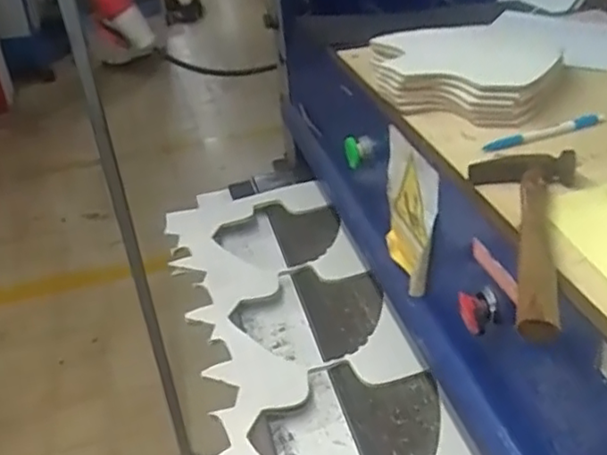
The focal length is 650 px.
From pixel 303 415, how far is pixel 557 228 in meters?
0.43

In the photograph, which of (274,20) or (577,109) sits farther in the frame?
(274,20)

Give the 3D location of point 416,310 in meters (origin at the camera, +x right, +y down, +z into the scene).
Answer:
(0.129, 0.095, 0.740)

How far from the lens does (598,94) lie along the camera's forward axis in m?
0.70

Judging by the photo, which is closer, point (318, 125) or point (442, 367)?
point (442, 367)

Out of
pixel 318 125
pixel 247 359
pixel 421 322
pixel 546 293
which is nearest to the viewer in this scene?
pixel 546 293

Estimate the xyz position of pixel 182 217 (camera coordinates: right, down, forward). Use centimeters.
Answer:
(-22.2, -1.9, 119.4)

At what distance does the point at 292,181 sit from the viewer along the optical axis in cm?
124.0

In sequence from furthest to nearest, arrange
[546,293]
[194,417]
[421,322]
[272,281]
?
[194,417] → [272,281] → [421,322] → [546,293]

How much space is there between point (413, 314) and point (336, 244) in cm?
29.2

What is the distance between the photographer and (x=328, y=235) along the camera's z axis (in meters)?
1.03

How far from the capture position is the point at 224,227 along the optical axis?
3.736ft

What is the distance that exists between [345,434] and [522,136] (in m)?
0.40

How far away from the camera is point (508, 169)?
559 millimetres

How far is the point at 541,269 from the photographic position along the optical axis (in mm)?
428

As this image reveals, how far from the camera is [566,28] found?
0.94 m

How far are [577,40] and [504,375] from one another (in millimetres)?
589

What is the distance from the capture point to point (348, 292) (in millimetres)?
949

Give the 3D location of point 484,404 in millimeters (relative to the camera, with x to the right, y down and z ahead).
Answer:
(169, 166, 607)

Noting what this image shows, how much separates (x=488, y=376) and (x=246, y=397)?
324 mm

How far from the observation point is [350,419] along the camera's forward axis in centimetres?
77.1

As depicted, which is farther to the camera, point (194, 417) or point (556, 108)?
point (194, 417)

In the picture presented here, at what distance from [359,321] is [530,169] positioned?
41.8 cm
